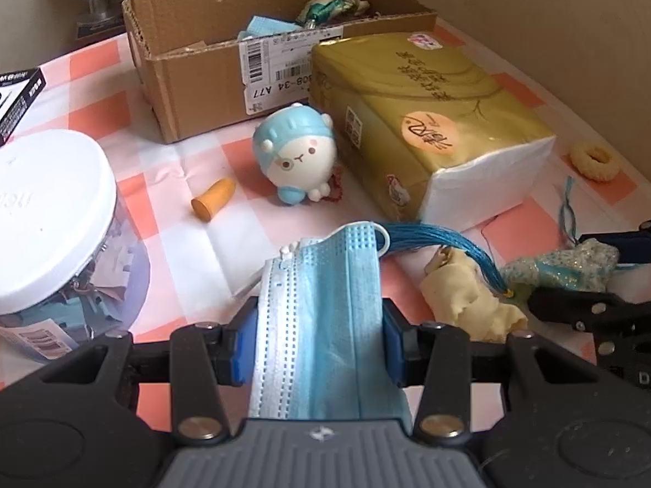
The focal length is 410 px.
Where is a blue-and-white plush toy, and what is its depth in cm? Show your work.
Location: (296, 156)
Edges: (287, 107), (303, 201)
Span in the image = √((303 - 287)² + (201 - 107)²) = 95 px
Real span ≈ 5.4 cm
Distance = focal length · real span / span in the image = 410 · 5.4 / 95 = 23.3 cm
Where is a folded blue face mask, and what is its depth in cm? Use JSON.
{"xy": [326, 302], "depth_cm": 13.8}
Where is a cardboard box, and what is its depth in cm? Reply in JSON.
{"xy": [238, 81], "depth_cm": 25.8}
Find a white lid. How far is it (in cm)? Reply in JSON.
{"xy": [28, 219], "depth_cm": 13.8}
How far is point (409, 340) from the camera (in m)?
0.11
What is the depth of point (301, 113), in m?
0.22
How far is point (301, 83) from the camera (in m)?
0.28
